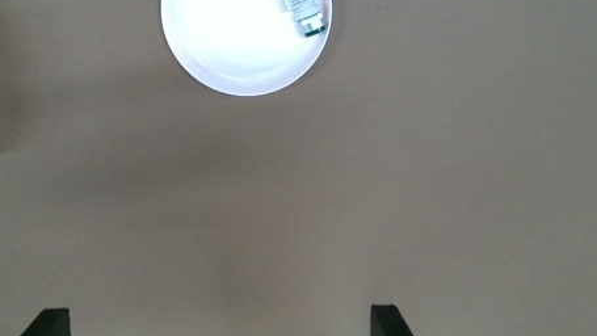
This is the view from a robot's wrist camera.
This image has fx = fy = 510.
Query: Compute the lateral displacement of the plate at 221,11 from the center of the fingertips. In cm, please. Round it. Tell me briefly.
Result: Around 2 centimeters left.
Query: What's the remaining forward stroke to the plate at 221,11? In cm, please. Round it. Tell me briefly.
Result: 41 centimeters ahead.
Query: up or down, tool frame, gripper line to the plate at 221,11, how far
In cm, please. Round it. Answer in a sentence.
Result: Move 14 centimeters up.
